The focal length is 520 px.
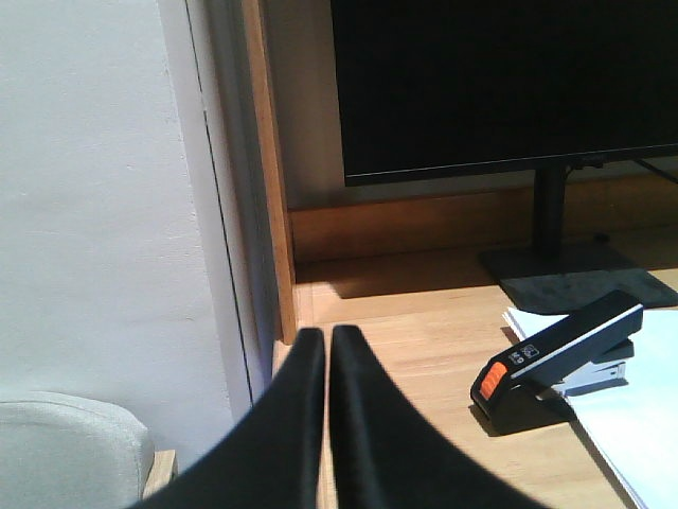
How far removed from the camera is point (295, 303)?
577mm

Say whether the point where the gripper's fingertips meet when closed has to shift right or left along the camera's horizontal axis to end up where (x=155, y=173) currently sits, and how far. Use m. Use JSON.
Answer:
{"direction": "left", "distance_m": 0.159}

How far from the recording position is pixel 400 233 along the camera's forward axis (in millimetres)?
746

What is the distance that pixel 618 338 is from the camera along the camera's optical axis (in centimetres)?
41.1

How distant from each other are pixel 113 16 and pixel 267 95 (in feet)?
0.453

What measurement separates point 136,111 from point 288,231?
0.626 feet

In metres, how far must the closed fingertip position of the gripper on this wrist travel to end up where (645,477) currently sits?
0.341

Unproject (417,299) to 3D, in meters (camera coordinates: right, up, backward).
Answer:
(0.106, -0.079, -0.626)

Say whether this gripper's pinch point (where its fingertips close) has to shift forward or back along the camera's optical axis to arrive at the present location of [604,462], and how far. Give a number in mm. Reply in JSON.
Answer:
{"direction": "forward", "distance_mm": 253}

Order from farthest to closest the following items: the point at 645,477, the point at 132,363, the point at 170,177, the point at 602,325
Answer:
1. the point at 132,363
2. the point at 170,177
3. the point at 602,325
4. the point at 645,477

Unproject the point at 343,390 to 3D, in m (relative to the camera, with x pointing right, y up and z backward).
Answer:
(0.002, -0.027, -0.089)

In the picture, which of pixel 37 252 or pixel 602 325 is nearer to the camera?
pixel 602 325

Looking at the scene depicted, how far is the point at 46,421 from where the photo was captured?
50.9 centimetres

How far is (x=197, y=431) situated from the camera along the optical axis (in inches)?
22.60

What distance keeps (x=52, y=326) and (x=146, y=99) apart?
250 millimetres

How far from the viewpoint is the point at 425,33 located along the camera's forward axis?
0.510m

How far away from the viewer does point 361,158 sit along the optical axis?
1.780 ft

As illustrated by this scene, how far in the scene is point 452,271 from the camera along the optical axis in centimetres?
68.4

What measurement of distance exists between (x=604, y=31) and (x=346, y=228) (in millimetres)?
382

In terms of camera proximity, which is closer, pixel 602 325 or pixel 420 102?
pixel 602 325

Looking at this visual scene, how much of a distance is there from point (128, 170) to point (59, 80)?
91 mm

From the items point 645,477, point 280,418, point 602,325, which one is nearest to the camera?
point 280,418

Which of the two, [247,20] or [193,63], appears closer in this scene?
[247,20]

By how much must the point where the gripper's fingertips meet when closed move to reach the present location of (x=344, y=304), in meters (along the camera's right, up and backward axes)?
(0.018, -0.056, -0.510)

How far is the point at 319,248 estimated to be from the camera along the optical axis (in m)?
0.747

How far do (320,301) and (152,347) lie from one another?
20.3cm

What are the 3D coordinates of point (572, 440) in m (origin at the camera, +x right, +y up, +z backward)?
(0.182, -0.155, -0.396)
